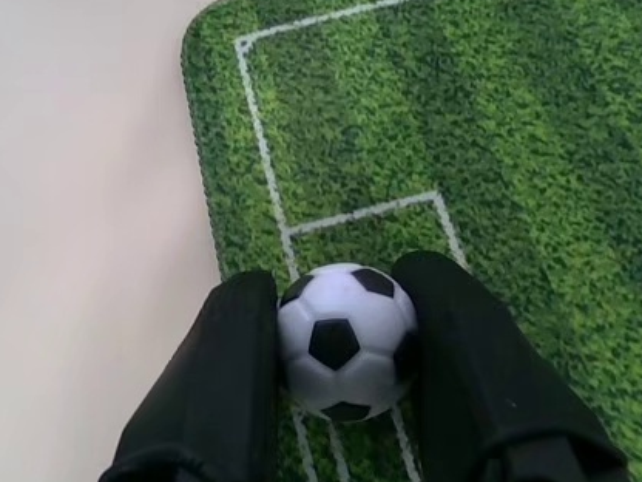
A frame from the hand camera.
the soccer ball at (x=348, y=340) distance from viewpoint: 8.0 cm.
viewer distance to pixel (x=148, y=257): 11.8 cm.
closer to viewer pixel (x=68, y=88) vs pixel (x=553, y=351): Pixel (x=553, y=351).
Euclidean distance the soccer ball at (x=348, y=340) to pixel (x=68, y=88): 9.4 cm.
